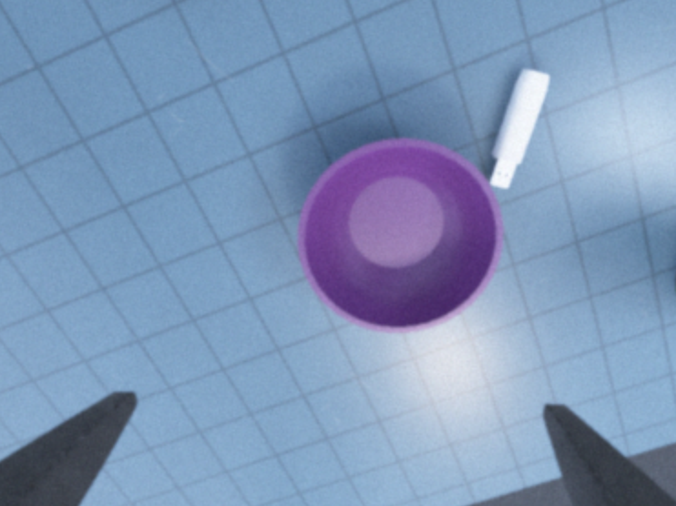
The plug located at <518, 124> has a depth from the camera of two hundred twelve millimetres.
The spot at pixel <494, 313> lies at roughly two hundred fifty-seven millimetres from the camera.
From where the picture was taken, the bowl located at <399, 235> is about two hundred forty millimetres away.
